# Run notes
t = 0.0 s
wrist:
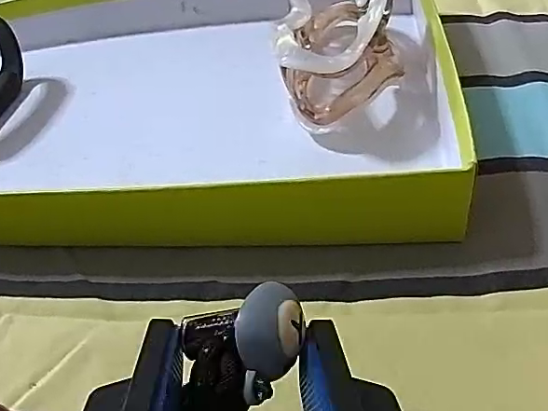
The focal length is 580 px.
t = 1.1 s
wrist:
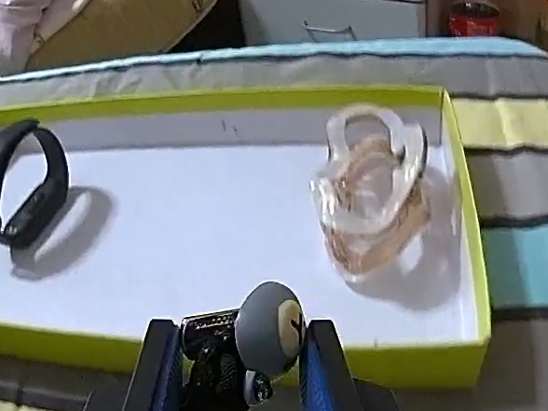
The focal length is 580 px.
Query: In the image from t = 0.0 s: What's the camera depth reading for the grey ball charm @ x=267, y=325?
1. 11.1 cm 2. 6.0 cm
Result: 1.
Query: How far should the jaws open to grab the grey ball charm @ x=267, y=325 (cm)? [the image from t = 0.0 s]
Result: 1.3 cm
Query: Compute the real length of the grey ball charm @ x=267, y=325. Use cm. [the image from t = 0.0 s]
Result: 2.4 cm
